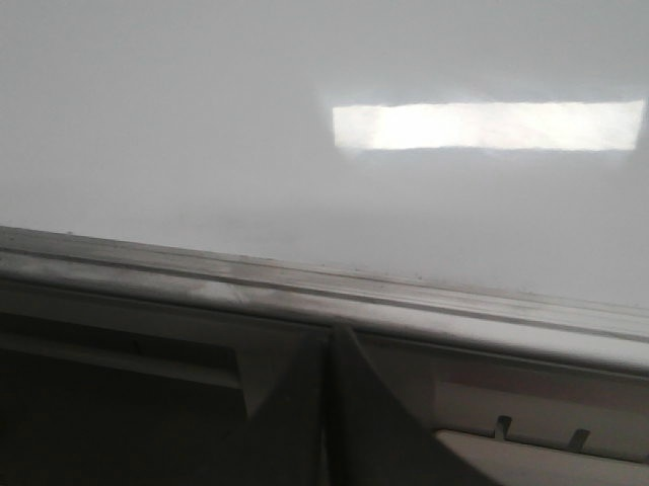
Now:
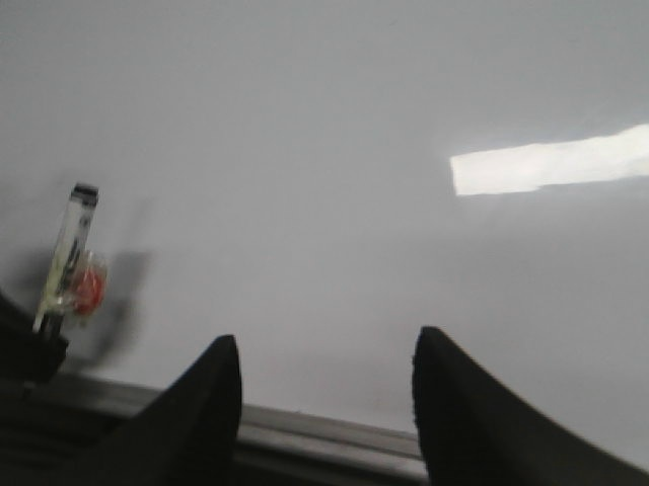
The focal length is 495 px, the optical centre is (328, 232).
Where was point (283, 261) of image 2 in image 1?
[65, 41]
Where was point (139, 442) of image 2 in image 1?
on the gripper
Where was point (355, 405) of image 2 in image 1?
[148, 225]
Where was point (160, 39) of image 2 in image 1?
out of view
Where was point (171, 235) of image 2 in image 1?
out of view
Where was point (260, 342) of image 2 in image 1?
[23, 148]
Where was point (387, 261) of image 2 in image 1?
[208, 44]
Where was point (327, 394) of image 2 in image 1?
[111, 213]
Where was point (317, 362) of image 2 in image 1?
[103, 174]
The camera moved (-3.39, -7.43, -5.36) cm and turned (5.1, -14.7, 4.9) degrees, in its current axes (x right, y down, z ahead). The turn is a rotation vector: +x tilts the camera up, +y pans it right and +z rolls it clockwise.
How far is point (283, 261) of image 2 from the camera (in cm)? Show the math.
Same point in image 1: (65, 41)
Lens distortion: small
Corrected for the turn = (65, 41) rotated by (-5.1, 14.7, -4.9) degrees = (204, 121)
Disparity in y = 121 - 261 = -140 px
Pixels from centre = 121 - 232 = -111 px
Depth = (focal length * move down - pixels from centre * move ahead) / disparity = (495 * (-7.43) - (-111) * (-5.36)) / (-140) = (-3677.85 - 594.96) / (-140) = -4272.81 / (-140) = 30.5 cm
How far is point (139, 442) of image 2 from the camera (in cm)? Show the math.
Same point in image 1: it moves with the camera, so can't triangulate
Estimated depth ≈ 7.1 cm
